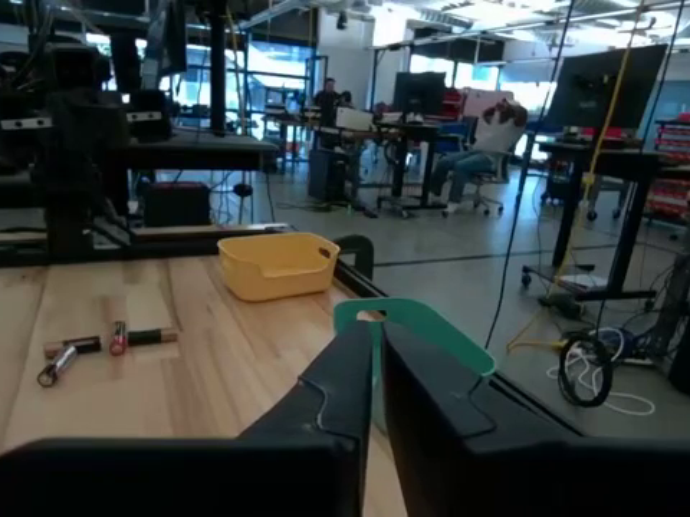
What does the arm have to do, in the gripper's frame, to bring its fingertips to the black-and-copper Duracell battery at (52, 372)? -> Left 24.9 centimeters, down 17.6 centimeters, forward 24.7 centimeters.
